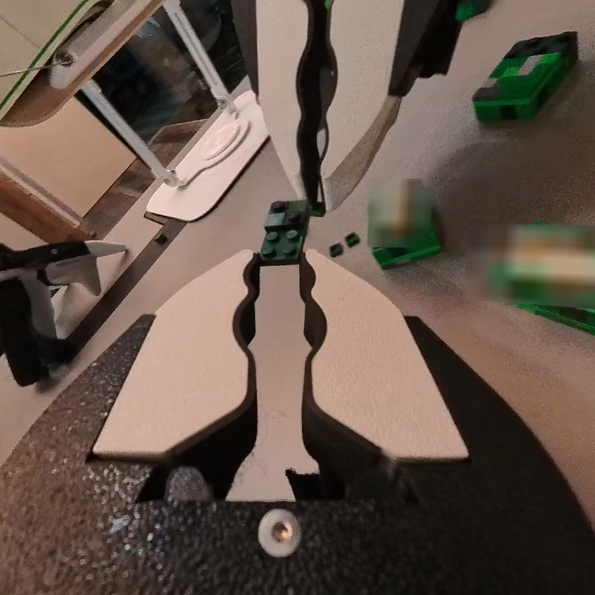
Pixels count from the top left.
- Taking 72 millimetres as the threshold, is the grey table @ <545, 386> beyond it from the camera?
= Yes
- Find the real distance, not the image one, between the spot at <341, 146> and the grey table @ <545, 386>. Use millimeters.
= 120
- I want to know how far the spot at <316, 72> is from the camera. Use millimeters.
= 158
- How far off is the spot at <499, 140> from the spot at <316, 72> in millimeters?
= 121
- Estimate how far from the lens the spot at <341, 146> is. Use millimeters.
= 150
